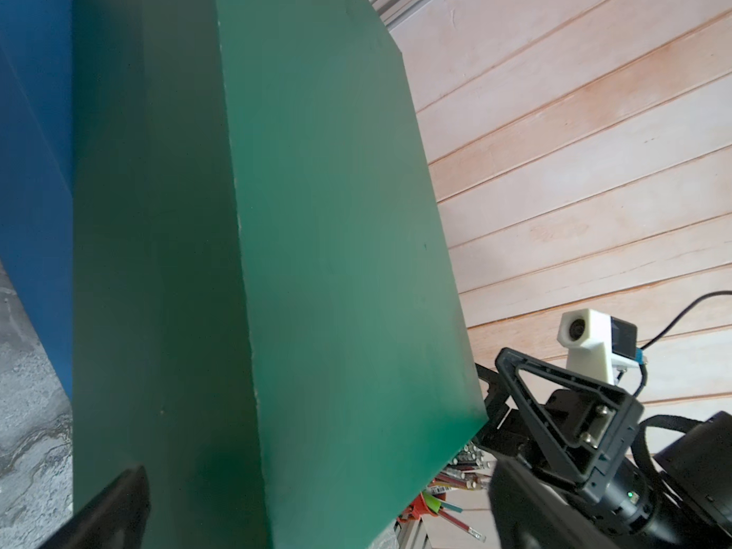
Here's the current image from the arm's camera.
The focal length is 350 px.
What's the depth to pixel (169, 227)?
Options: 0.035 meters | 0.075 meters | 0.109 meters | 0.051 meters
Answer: 0.109 meters
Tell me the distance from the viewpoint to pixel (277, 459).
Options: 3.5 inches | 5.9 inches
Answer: 3.5 inches
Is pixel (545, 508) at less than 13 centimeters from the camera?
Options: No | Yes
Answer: Yes
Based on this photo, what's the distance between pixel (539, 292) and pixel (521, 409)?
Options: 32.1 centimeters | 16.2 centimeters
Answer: 32.1 centimeters
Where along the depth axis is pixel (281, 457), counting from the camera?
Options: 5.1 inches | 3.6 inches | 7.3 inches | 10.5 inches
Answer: 3.6 inches
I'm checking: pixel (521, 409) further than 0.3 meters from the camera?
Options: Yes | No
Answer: No
